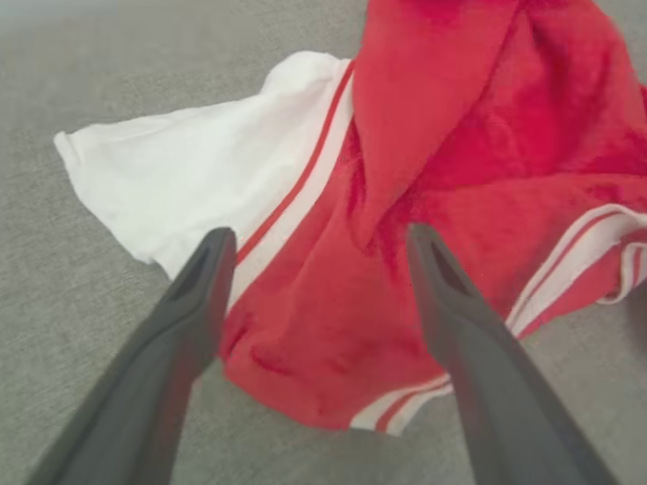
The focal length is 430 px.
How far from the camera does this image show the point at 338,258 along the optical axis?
15.6 centimetres

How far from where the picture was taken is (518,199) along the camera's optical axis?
7.04 inches

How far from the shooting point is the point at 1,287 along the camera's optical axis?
174mm

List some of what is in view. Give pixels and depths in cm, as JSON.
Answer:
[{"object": "garment", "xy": [483, 141], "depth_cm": 21.0}]

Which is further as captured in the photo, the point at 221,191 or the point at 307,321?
the point at 221,191

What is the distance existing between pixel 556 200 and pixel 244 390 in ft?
0.471

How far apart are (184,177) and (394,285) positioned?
10.7 cm

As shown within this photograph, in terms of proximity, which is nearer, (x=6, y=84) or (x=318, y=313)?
(x=318, y=313)

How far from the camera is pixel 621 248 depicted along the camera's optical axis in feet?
0.555

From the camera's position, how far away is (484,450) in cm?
6.5

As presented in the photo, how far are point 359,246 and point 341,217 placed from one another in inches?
0.56

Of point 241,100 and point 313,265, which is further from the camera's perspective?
point 241,100

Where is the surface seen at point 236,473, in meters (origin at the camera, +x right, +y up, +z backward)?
(-0.030, -0.078, -0.152)

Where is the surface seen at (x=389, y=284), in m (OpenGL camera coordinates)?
(0.024, -0.015, -0.156)

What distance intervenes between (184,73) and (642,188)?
234 millimetres

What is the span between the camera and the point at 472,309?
7.7 cm

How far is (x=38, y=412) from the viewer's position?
0.509ft

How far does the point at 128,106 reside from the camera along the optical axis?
22.3 centimetres
